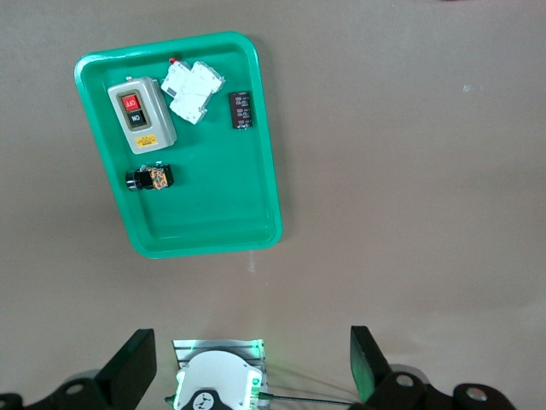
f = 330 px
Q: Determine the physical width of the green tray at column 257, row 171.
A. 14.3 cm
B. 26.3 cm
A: B
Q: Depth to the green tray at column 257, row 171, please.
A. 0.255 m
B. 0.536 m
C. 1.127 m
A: B
